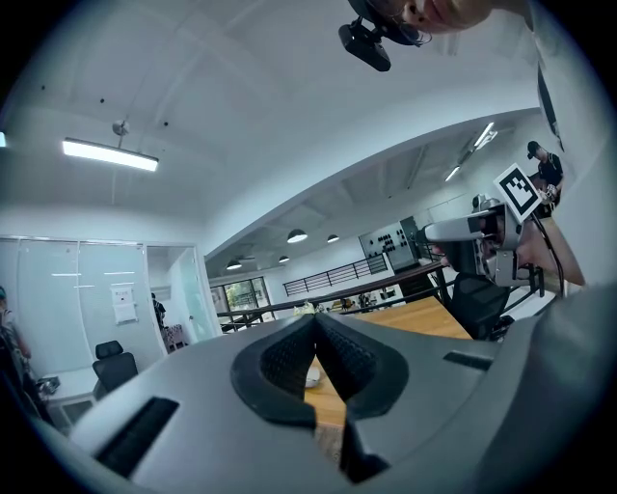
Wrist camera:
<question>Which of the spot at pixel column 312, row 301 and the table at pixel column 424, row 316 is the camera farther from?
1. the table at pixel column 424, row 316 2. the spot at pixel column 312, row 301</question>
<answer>2. the spot at pixel column 312, row 301</answer>
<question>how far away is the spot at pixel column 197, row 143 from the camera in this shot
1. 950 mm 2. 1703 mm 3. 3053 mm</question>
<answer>2. 1703 mm</answer>
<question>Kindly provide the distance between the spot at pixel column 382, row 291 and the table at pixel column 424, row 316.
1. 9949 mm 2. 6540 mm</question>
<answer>2. 6540 mm</answer>
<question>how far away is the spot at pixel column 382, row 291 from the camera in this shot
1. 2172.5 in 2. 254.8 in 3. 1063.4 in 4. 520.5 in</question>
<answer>2. 254.8 in</answer>
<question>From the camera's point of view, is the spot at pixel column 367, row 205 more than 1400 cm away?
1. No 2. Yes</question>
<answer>1. No</answer>
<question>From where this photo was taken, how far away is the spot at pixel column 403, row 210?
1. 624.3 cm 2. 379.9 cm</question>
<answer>1. 624.3 cm</answer>
